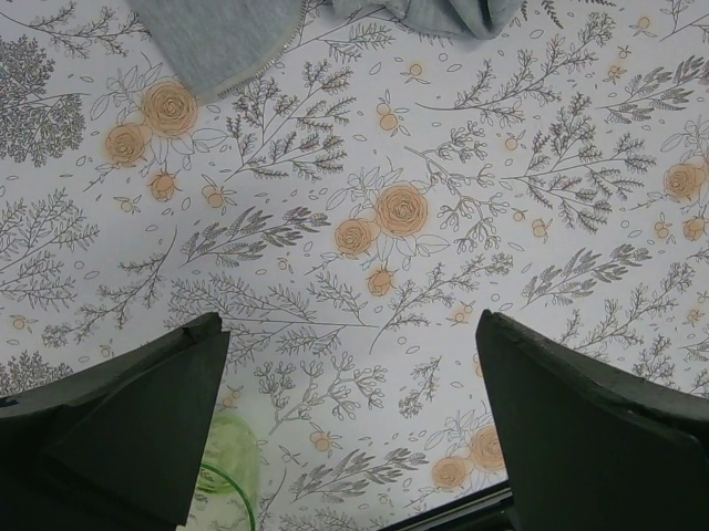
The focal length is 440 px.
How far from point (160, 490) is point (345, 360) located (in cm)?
23.4

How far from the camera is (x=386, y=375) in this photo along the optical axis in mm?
335

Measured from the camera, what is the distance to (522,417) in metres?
0.107

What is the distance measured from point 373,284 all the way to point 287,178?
0.101 metres

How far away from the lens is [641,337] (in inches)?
13.63

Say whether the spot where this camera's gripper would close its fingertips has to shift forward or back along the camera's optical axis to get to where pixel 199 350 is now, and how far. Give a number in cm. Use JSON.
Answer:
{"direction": "back", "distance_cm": 2.4}

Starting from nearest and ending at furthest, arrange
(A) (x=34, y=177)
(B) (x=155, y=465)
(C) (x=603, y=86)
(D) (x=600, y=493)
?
(D) (x=600, y=493) → (B) (x=155, y=465) → (A) (x=34, y=177) → (C) (x=603, y=86)

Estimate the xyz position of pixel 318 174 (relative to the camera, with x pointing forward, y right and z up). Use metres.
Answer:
(0.318, -0.028, 0.072)

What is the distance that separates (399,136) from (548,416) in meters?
0.262

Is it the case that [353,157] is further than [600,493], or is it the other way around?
[353,157]

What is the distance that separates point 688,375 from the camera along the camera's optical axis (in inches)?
13.85

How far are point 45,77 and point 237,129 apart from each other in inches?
5.34

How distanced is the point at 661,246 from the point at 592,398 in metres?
0.336

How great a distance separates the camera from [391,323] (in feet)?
1.087

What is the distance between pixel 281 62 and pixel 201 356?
0.252 meters

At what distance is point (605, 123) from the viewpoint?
0.328 metres

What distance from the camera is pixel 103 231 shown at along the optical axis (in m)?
0.312

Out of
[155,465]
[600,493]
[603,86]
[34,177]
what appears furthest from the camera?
[603,86]

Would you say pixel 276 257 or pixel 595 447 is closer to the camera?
pixel 595 447

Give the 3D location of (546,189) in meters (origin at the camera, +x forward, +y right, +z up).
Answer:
(0.330, 0.145, 0.063)

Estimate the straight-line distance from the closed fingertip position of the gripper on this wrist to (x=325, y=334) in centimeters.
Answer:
18.3

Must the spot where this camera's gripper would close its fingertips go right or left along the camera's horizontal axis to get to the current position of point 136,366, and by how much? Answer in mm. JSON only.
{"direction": "left", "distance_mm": 47}

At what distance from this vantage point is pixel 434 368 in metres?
0.337

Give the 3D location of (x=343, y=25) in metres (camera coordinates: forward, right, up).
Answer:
(0.309, -0.009, 0.177)

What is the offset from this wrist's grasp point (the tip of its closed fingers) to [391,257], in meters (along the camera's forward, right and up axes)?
(0.177, 0.027, 0.029)

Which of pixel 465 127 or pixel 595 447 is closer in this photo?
pixel 595 447

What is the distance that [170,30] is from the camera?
296 millimetres
